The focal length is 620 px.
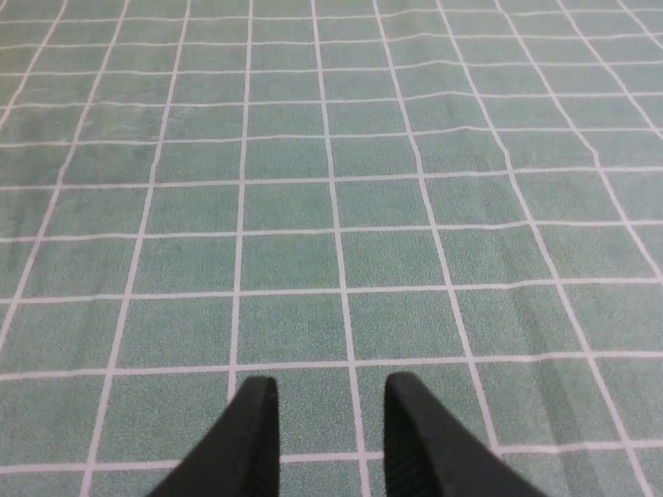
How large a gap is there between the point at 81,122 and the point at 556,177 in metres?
0.27

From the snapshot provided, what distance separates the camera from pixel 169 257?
0.934 ft

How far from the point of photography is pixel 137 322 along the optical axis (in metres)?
0.26

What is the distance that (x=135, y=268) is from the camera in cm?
27.8

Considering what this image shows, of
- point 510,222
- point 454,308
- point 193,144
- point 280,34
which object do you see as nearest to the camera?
point 454,308

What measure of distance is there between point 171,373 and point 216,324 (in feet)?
0.09

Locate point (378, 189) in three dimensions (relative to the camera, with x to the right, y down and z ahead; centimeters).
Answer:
(2.4, -3.1, 32.6)

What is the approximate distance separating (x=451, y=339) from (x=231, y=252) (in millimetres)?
106

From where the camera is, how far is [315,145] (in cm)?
35.3

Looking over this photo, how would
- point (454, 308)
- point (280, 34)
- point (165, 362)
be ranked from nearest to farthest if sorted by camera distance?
point (165, 362) < point (454, 308) < point (280, 34)

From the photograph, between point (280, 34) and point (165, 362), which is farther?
point (280, 34)

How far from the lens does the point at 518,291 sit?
10.94 inches

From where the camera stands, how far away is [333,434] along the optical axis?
0.22 meters

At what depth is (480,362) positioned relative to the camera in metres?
0.25

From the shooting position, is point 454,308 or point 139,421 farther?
point 454,308

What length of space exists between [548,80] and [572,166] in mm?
92

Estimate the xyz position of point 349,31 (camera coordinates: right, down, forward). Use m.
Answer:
(0.013, -0.158, 0.460)

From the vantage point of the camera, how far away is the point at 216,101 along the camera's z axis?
0.39 m

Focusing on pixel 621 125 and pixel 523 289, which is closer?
pixel 523 289

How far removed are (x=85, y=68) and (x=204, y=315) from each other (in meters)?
0.24

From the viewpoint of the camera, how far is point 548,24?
1.547ft

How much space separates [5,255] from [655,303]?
0.29 meters

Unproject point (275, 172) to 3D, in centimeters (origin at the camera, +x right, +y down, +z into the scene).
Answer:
(-3.0, -4.1, 33.4)
